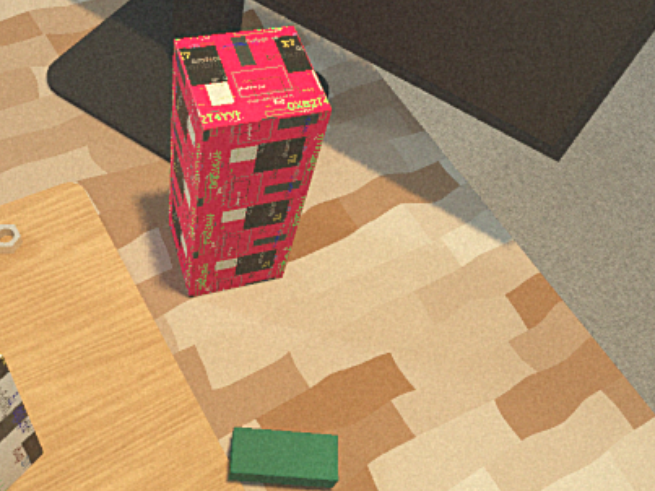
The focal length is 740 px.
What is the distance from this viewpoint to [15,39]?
25.95 inches

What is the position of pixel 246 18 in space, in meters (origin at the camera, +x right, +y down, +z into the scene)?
(-0.082, -0.229, 0.730)

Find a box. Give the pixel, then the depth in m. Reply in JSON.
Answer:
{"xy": [241, 153], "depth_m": 0.423}

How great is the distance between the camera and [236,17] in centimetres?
60.5

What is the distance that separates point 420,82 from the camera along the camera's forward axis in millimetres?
528

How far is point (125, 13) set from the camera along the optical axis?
0.689 meters

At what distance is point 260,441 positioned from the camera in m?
0.491

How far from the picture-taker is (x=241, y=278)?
0.560 metres

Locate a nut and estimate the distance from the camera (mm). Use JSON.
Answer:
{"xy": [2, 233], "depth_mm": 547}

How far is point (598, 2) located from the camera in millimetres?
422

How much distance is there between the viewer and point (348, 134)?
0.676 meters

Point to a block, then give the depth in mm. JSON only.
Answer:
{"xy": [283, 457], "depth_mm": 489}
